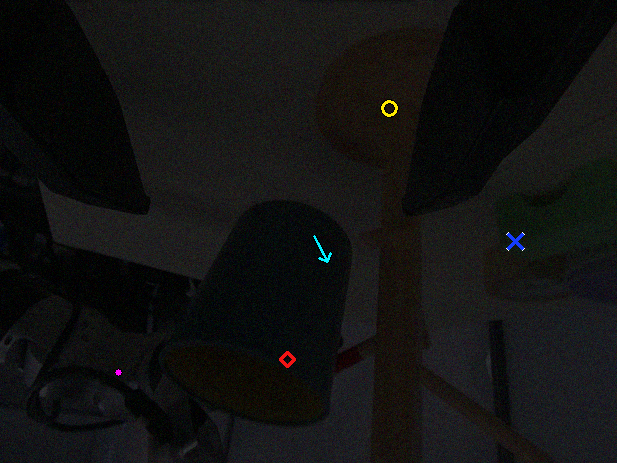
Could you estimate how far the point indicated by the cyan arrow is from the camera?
about 22.0 cm

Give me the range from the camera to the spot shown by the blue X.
about 35.1 cm

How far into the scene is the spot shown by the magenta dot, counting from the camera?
about 28.6 cm

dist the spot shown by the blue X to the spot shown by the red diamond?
about 27.5 cm

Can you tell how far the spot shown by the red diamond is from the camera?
about 17.1 cm

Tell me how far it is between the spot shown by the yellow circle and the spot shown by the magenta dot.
about 28.2 cm

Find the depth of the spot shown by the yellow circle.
about 27.0 cm

